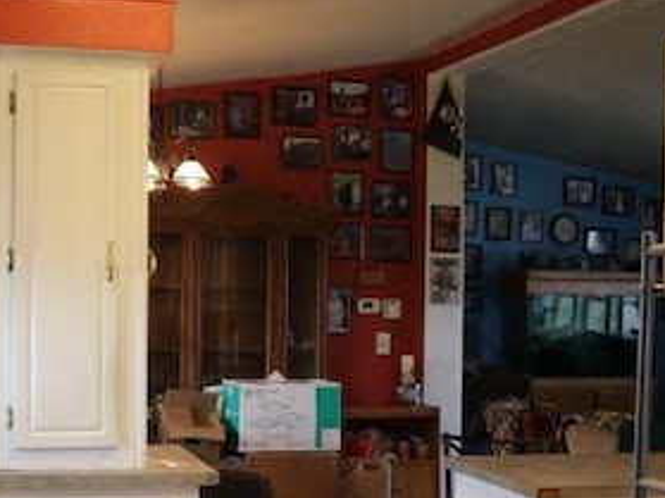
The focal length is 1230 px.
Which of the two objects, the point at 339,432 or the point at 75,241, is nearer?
the point at 75,241

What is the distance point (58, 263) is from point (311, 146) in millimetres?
4147

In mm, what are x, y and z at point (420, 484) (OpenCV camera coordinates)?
(506, 1355, 7025)

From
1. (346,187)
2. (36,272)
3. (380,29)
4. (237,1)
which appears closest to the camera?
(36,272)

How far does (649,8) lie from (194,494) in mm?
3178

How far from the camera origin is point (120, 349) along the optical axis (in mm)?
3489

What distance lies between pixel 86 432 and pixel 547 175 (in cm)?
644

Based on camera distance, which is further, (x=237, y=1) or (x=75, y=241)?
(x=237, y=1)

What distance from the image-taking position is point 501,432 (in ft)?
24.8

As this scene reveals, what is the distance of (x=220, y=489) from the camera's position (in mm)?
4323

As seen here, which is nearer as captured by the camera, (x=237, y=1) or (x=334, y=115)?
(x=237, y=1)

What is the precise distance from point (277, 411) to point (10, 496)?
10.7 ft

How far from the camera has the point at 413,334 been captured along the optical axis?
756cm

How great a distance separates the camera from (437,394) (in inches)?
291

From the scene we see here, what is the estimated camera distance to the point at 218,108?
7371 millimetres

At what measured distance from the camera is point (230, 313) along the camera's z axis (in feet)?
23.6

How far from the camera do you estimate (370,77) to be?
24.9 feet

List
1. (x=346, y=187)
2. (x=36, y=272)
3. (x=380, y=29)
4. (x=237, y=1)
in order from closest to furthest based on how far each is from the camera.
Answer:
(x=36, y=272), (x=237, y=1), (x=380, y=29), (x=346, y=187)

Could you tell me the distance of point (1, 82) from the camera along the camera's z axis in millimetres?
3431

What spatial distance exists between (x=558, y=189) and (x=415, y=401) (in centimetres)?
272

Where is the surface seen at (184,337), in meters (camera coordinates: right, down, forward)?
(-0.86, 0.51, 7.06)

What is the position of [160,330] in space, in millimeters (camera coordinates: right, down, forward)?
(-997, 470, 7073)

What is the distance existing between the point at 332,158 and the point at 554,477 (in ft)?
13.2
